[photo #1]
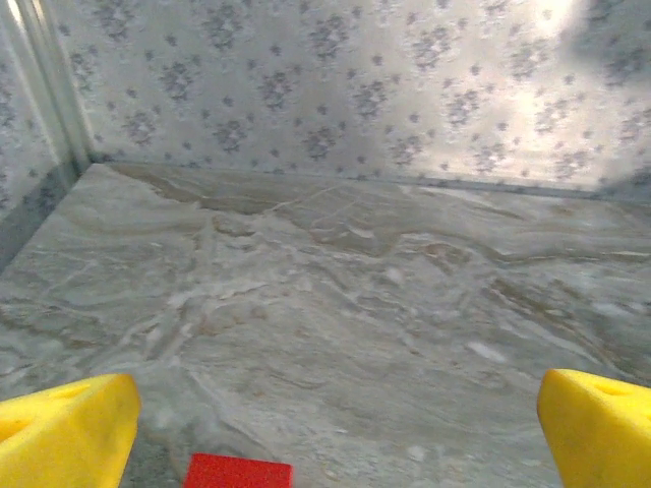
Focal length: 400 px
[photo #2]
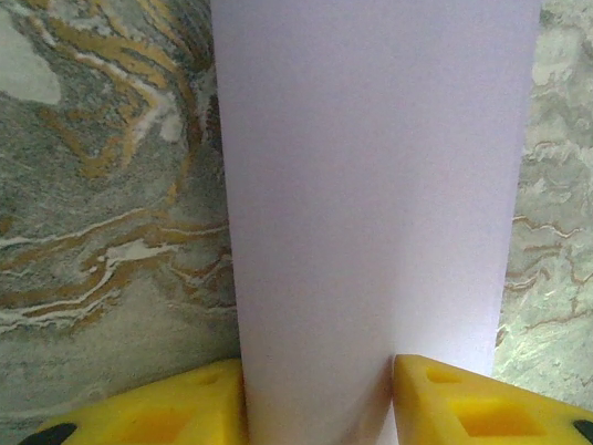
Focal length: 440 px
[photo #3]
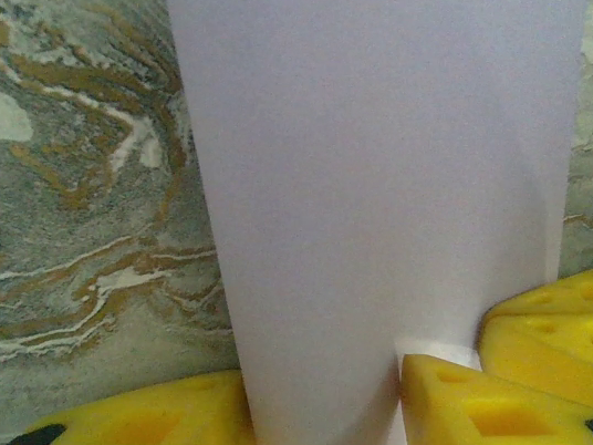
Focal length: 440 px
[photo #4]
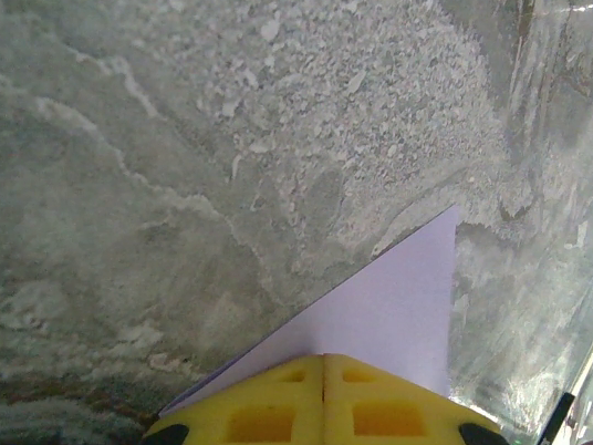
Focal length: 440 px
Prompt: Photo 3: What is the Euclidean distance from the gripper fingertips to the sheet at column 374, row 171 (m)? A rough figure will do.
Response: 0.05m

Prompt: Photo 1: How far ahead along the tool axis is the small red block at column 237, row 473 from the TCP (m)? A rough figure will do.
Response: 0.08m

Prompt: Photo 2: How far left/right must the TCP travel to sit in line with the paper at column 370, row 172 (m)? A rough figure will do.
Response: Right 0.01m

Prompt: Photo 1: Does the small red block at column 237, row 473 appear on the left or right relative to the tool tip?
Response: Left

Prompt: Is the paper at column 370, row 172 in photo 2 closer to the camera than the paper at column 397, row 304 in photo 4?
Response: Yes

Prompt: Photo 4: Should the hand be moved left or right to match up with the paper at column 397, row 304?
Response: Right

